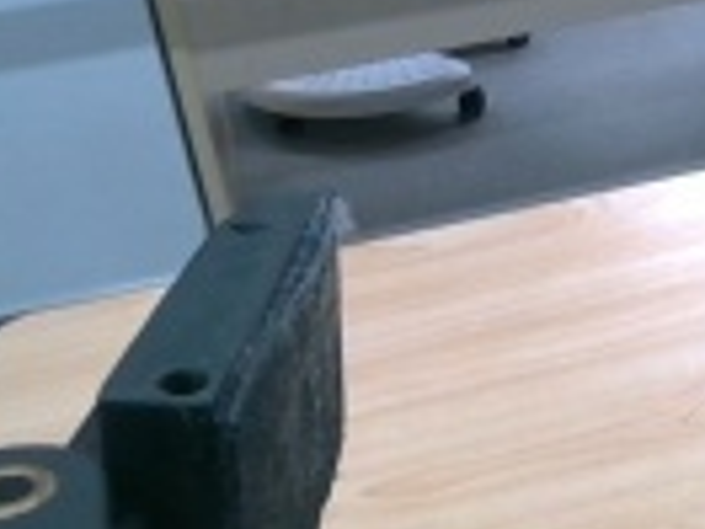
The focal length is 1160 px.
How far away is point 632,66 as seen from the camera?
222.5 centimetres

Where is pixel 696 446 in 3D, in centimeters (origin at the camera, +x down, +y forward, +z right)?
(6.8, 42.5, 12.9)

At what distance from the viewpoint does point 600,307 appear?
511 mm

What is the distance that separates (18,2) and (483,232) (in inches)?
39.17

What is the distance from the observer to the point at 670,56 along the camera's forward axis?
7.399 ft

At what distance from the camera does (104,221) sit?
1579mm

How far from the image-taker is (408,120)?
216.8 cm

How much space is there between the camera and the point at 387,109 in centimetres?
210.1

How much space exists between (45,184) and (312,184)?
22.56 inches

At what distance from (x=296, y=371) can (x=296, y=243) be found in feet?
0.041

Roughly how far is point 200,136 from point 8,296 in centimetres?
33.1

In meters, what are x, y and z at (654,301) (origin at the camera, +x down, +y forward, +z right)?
(0.017, 0.509, 0.136)

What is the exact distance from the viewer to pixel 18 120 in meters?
1.487

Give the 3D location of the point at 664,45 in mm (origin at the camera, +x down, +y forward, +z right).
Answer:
(-451, 2309, 643)

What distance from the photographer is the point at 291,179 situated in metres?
2.047

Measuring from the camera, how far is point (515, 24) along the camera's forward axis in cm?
164.0

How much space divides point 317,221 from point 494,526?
32.3 cm
